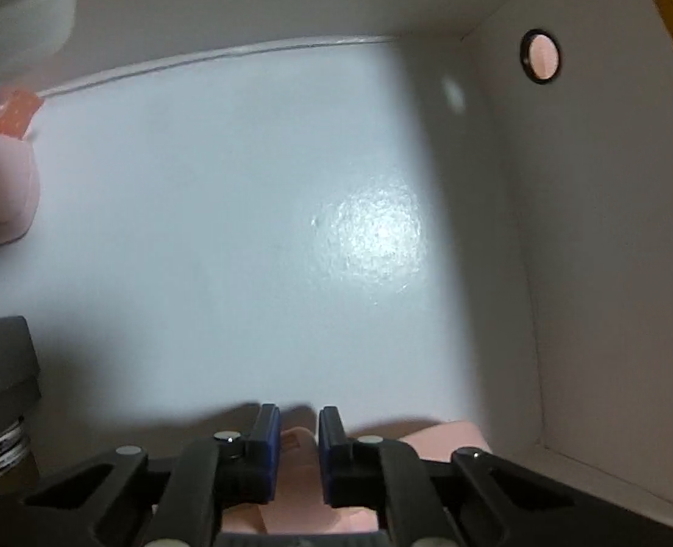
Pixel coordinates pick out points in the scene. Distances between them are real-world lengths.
- distance from point (466, 322) to point (321, 321): 7 cm
- distance camera to point (60, 85): 15 cm
- depth to point (394, 139): 20 cm
- point (335, 180) depth: 19 cm
